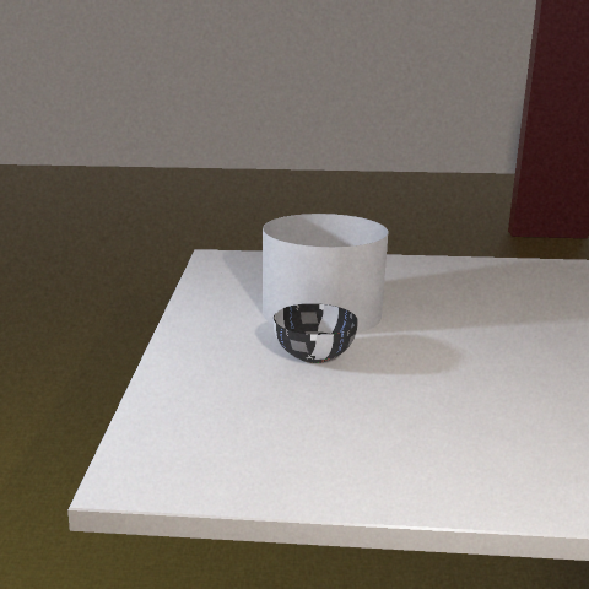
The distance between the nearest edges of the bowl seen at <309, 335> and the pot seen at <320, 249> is 1.8 cm.
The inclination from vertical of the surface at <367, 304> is 1 degree.
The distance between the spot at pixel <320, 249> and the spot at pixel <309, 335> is 16.5 cm.
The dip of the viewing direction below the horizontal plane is 20 degrees.
